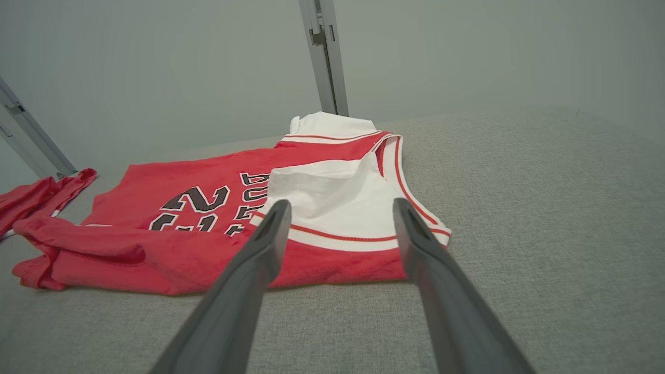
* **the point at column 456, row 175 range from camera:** 0.279 metres
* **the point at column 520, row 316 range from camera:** 0.163 metres
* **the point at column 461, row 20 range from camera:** 0.574 metres
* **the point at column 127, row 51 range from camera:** 0.674 metres
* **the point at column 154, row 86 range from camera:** 0.729 metres
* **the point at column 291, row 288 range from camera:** 0.205 metres
